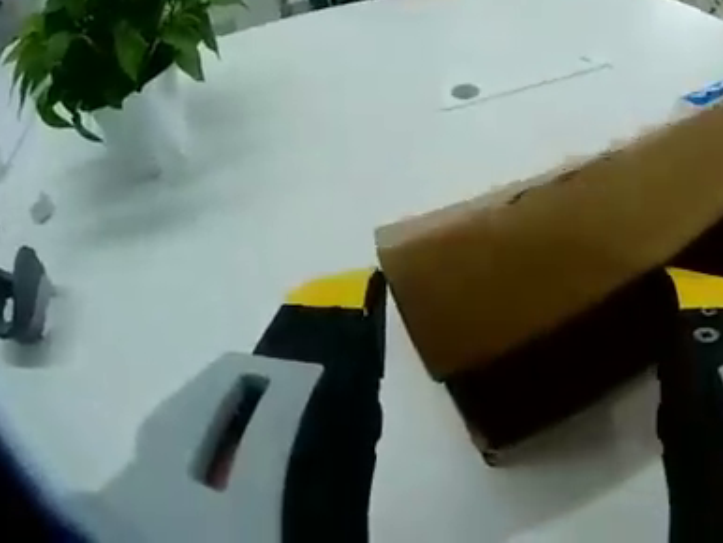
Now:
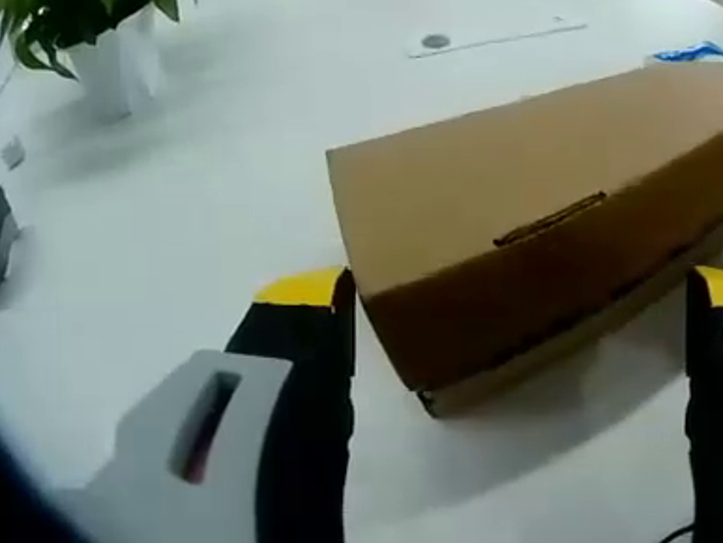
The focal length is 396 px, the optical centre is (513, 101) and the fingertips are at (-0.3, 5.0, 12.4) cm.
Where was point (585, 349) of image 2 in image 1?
[616, 387]
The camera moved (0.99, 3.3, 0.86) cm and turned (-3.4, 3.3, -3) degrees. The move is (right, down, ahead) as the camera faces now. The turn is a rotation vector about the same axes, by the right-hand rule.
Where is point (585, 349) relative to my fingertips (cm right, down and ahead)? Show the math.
In image 1: (616, 387)
Lens distortion: too large to triangulate
Depth by eye ≈ 21.6 cm
Right of the camera ≈ 4.6 cm
Down from the camera ≈ 15.9 cm
Offset = (right, down, depth) − fingertips = (4.6, 15.9, 21.6) − (-0.3, 5.0, 12.4) = (4.9, 10.9, 9.2) cm
Is that point where the fingertips would close? no
